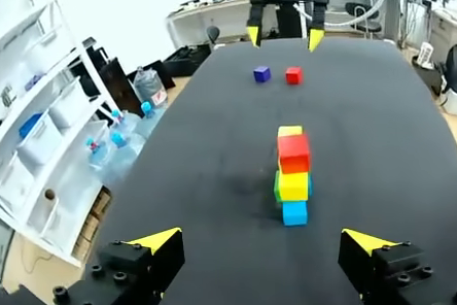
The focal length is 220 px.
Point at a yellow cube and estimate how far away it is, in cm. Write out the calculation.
Location: (292, 184)
Edges: (277, 185), (308, 185)
Span in the image = 308 - 277 = 31 px
Actual span ≈ 3.3 cm
Distance = focal length * actual span / span in the image = 220 * 3.3 / 31 = 23.4 cm
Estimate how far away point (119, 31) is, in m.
1.726
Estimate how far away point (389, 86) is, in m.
0.453
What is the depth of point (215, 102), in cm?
51.2
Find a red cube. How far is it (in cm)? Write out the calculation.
Location: (294, 145)
Edges: (291, 135), (295, 172)
Span in the image = sqrt((295 - 291)^2 + (172 - 135)^2) = 37 px
Actual span ≈ 3.9 cm
Distance = focal length * actual span / span in the image = 220 * 3.9 / 37 = 23.2 cm
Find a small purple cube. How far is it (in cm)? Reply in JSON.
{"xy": [262, 73], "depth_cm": 51.7}
